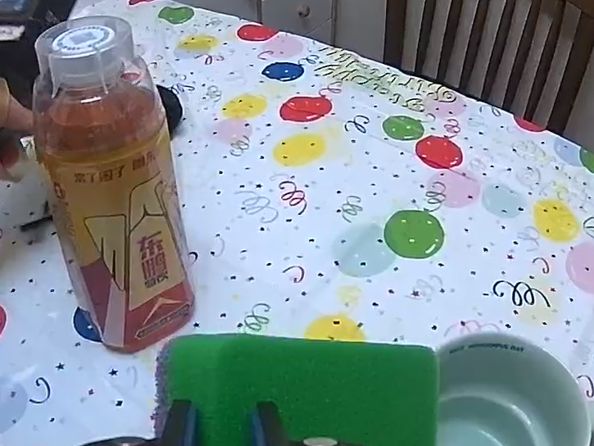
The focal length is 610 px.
Q: A tight bounding box around the bottle at [99, 115] must grow to also include the green sponge. Which side edge has to be pushed outward, the left or right one?
A: right
Q: With x increasing toward the image's left edge, which of the green sponge or the bottle at [99, 115] has the larger x?
A: the bottle
Q: Which statement about distance from the camera is true: the green sponge is nearer or the bottle at [99, 115] is nearer?
A: the green sponge is nearer
